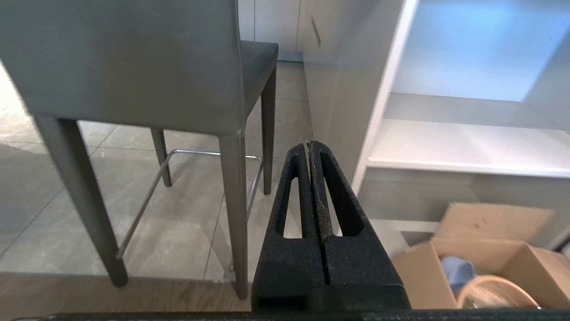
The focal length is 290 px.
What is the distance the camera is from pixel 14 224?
977 millimetres

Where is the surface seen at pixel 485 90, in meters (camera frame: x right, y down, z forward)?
(0.616, -0.217, 0.879)

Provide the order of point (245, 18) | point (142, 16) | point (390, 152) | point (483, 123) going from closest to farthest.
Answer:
1. point (142, 16)
2. point (390, 152)
3. point (483, 123)
4. point (245, 18)

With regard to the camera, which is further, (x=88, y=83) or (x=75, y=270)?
(x=75, y=270)

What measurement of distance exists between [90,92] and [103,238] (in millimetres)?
419

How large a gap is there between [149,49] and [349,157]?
0.47 meters

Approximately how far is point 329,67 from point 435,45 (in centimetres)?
35.3

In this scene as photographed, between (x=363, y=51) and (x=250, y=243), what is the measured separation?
70.2cm

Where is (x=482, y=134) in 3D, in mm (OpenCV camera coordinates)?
(493, -67, 717)

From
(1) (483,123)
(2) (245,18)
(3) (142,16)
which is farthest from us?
(2) (245,18)

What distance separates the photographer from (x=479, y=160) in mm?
627

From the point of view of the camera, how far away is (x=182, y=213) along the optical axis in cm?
107.4

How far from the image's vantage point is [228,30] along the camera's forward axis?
39.4cm

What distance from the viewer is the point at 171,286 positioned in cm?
85.1

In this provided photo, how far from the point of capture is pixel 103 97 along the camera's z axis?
473 millimetres

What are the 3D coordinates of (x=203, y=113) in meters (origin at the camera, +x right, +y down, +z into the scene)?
(-0.138, -0.080, 0.475)

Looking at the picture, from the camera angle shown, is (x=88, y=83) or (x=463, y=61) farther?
(x=463, y=61)

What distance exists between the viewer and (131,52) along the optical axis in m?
0.42

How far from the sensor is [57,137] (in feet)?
1.79

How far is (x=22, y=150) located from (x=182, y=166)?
0.73 metres

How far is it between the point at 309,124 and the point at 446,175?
2.584ft

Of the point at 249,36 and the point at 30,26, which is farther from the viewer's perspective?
the point at 249,36

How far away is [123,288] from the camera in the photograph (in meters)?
0.84
